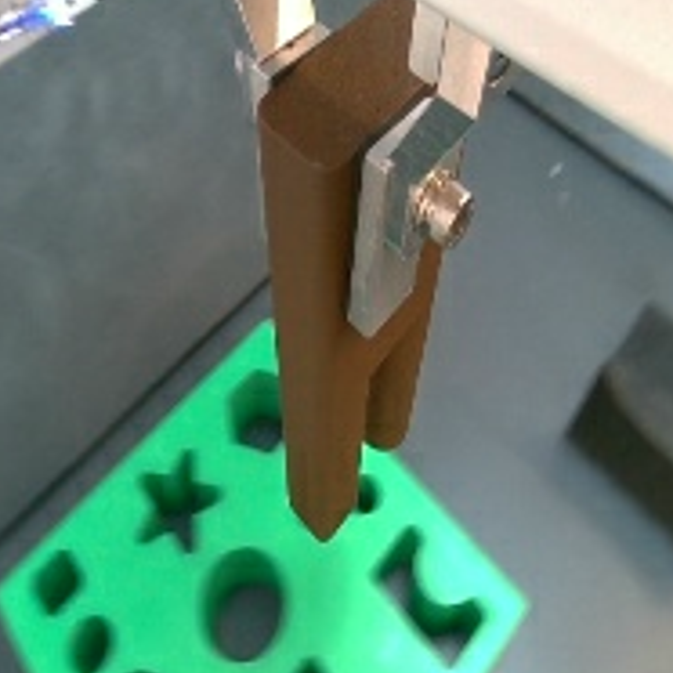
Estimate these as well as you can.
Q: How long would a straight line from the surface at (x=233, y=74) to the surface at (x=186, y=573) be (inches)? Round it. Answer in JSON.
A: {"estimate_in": 12}
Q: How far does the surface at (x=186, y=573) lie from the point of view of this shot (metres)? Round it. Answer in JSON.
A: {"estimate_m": 0.34}
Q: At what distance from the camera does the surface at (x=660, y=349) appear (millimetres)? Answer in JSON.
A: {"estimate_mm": 455}
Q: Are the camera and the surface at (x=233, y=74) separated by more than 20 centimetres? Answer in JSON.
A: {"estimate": true}
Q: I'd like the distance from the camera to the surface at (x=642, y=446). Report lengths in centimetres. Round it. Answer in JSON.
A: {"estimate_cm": 40}
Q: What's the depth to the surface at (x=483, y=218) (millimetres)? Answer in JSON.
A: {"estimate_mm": 557}
